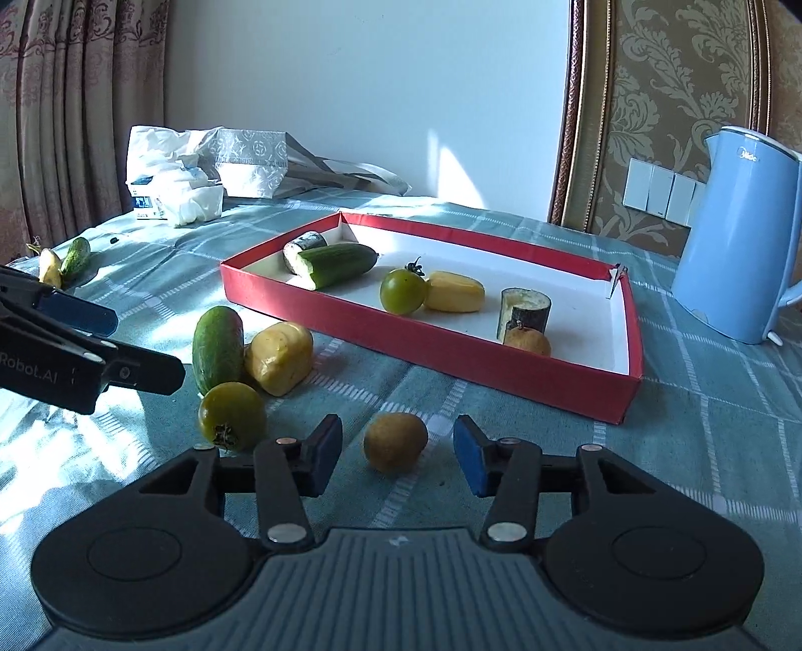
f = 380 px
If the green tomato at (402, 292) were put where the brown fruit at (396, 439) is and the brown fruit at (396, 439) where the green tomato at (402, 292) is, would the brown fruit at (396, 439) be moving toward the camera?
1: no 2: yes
1
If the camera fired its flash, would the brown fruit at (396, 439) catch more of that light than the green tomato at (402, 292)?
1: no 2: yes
2
